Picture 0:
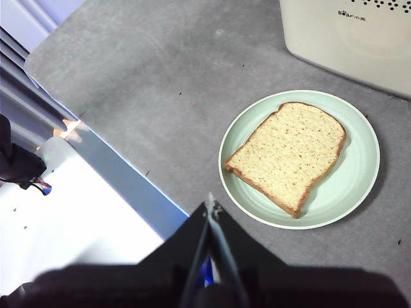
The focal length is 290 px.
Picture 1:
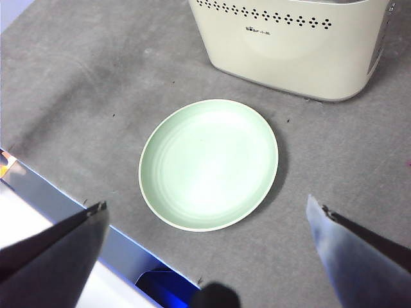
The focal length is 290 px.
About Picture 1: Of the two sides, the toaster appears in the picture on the right.
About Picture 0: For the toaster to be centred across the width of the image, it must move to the left.
